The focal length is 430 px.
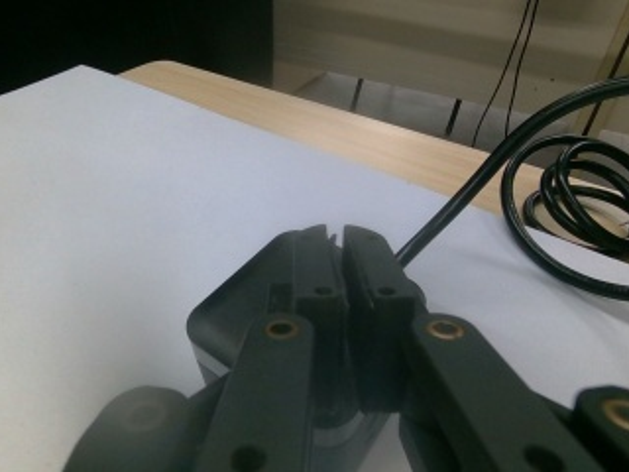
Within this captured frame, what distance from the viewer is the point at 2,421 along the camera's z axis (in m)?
0.165

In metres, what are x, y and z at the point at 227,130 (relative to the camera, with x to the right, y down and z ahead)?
(-0.070, -0.084, 0.338)

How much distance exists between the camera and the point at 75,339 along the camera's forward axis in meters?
0.194

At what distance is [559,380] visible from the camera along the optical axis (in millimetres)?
178

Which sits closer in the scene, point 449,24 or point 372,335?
point 372,335

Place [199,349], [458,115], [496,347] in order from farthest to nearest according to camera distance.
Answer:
[458,115] > [496,347] > [199,349]

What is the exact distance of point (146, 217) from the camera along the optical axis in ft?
0.853

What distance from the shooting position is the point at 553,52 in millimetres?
1130

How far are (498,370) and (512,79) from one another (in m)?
1.354

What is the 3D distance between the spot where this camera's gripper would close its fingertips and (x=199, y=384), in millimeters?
100

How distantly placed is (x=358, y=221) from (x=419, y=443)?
0.189 metres

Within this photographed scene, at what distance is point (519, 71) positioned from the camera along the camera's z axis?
1194mm

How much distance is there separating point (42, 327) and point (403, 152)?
276 millimetres

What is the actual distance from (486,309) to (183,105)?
302mm

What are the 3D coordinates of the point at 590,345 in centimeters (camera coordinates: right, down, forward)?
(12.1, 4.8, 19.1)

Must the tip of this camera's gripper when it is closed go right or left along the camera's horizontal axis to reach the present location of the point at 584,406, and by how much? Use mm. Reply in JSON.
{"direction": "right", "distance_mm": 31}

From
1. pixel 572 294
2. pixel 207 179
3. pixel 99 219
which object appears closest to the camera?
pixel 572 294

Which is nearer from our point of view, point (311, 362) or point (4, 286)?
point (311, 362)

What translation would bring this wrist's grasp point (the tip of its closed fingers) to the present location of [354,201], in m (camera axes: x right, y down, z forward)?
(0.021, -0.028, 0.156)

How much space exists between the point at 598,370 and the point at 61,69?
32.07 inches

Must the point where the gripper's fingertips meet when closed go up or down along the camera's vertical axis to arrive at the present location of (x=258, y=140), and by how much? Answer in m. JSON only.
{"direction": "up", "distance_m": 0.080}

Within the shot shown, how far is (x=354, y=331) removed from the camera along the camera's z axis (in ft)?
0.280

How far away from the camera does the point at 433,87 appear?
1347mm

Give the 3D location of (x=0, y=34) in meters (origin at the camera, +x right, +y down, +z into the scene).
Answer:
(-0.462, -0.297, 0.607)

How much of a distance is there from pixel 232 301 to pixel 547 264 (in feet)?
0.544

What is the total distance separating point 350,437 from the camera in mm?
96
